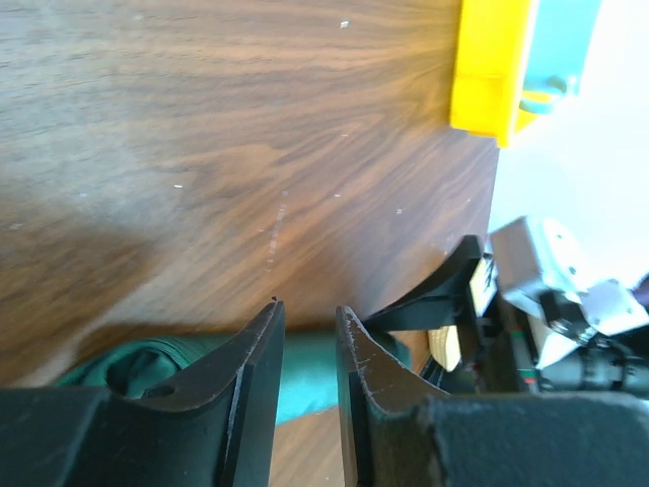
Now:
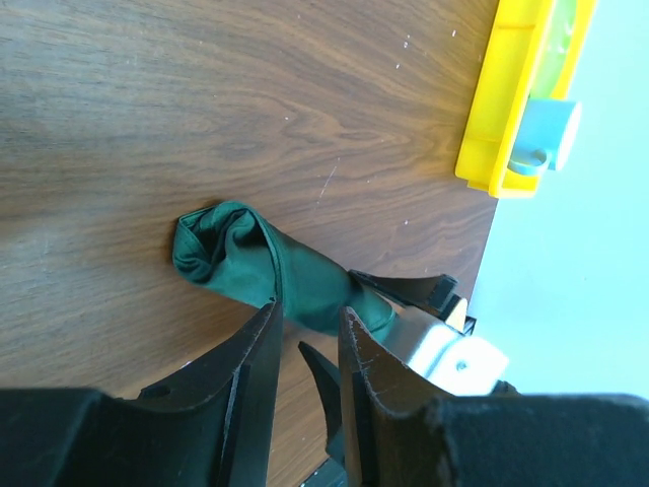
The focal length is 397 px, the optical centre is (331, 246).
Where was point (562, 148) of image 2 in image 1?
[585, 68]
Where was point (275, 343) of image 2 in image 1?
on the gripper
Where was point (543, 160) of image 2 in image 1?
[562, 89]
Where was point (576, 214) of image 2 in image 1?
[599, 124]
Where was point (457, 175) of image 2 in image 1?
[454, 126]
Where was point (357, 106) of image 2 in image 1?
[294, 109]
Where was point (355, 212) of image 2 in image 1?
[328, 240]
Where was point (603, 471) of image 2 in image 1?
on the gripper
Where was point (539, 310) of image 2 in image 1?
hidden
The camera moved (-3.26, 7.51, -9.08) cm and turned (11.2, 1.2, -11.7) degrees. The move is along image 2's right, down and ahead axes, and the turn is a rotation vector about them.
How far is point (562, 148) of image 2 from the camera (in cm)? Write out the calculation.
Match in image 1: (585, 68)
Lens distortion: small
Without the rotation = (585, 68) rotated by (-11.2, -1.2, 11.7) degrees = (582, 205)
Parallax in y = 205 - 148 = 57 px
Pixels from centre = 205 - 246 = -41 px
Depth = (focal length × move down - pixels from centre × move ahead) / parallax = (397 × 7.51 - (-41) × (-9.08)) / 57 = (2981.47 - 372.28) / 57 = 2609.19 / 57 = 45.8 cm
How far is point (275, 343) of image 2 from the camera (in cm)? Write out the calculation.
Match in image 1: it moves with the camera, so can't triangulate
Estimated depth ≈ 12.6 cm
